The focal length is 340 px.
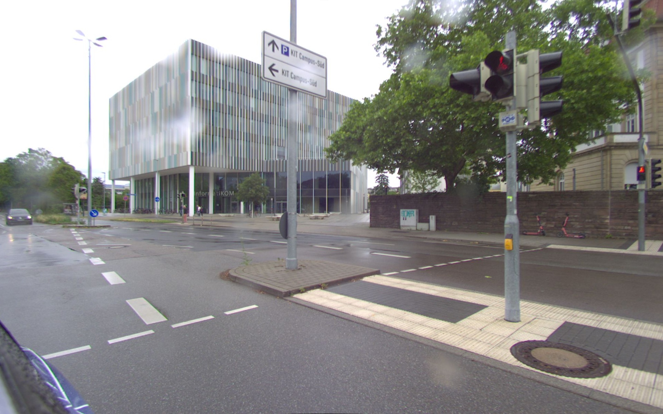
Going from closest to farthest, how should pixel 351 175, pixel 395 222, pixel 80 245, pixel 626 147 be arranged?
1. pixel 80 245
2. pixel 395 222
3. pixel 626 147
4. pixel 351 175

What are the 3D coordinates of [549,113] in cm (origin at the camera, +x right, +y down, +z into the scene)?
(253, -102, 391)

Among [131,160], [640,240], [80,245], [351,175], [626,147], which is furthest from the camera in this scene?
[131,160]

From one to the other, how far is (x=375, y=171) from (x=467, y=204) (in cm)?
1113

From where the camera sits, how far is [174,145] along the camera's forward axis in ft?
194

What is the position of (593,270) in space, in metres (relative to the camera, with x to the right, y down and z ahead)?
(12.92, 3.04, 16.69)

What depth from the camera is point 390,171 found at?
30.0 metres

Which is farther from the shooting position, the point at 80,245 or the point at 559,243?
the point at 559,243

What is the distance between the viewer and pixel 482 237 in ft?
59.4

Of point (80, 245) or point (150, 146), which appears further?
point (150, 146)

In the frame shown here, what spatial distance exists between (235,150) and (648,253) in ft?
189

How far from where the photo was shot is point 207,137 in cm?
5754

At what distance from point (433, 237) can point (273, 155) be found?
174ft

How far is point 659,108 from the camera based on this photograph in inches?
1014

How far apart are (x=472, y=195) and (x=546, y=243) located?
560 cm

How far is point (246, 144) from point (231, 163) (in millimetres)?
4729

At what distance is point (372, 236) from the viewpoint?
2012 centimetres

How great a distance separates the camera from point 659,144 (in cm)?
2568

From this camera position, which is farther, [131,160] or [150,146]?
[131,160]

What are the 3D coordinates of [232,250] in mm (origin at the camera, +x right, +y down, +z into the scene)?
(-3140, 1478, 11583)

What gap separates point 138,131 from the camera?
7118cm

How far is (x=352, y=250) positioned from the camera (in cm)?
1215

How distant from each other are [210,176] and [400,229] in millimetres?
51039
